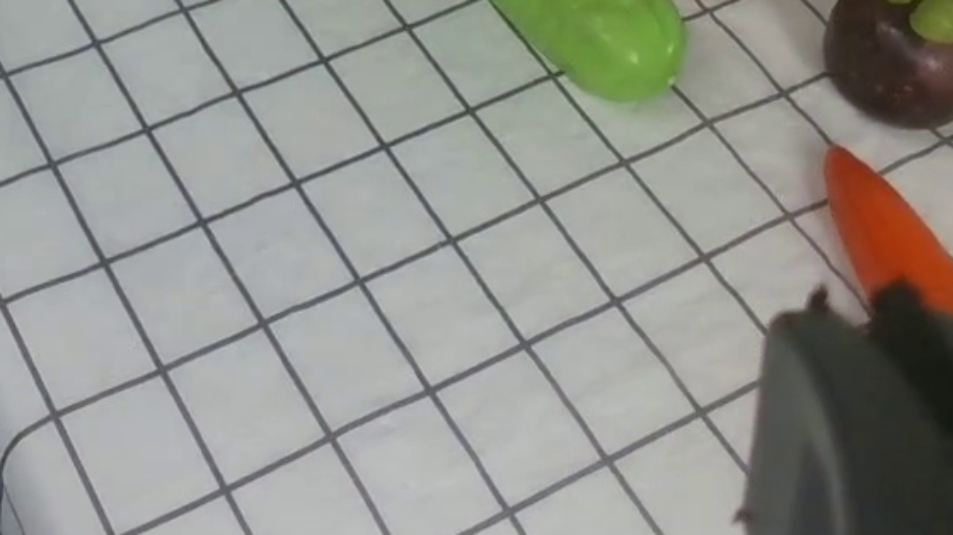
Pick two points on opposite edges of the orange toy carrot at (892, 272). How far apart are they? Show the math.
Actual size ≈ 3.2 cm
Endpoints: (864, 295), (936, 240)
Apparent size = √((936 - 864)² + (295 - 240)²) = 91 px
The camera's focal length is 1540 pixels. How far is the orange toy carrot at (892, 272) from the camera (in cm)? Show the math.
Depth = focal length · actual size / apparent size = 1540 · 3.2 / 91 = 54.2 cm
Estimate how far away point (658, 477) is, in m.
0.517
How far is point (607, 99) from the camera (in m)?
0.613
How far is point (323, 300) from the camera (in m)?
0.555
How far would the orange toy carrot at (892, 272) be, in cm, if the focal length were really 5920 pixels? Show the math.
Depth = focal length · actual size / apparent size = 5920 · 3.2 / 91 = 208.2 cm
